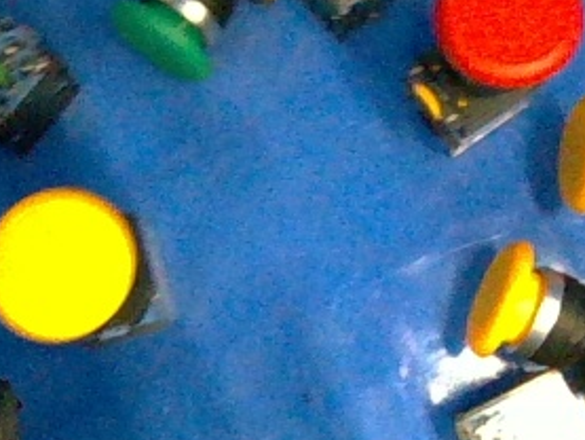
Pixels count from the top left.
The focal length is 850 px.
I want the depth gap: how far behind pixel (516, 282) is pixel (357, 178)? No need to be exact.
~4 centimeters.
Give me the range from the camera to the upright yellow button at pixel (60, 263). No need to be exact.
~20 centimeters.
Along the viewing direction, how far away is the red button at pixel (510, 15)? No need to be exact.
~22 centimeters.
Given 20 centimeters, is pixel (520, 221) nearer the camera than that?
No.
